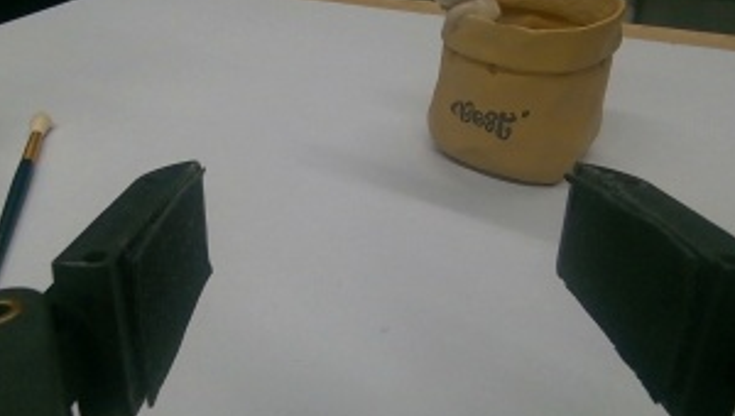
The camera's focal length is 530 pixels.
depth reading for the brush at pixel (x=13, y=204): 26.3 cm
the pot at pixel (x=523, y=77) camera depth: 22.6 cm
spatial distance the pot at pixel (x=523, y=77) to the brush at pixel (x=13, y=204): 25.6 cm
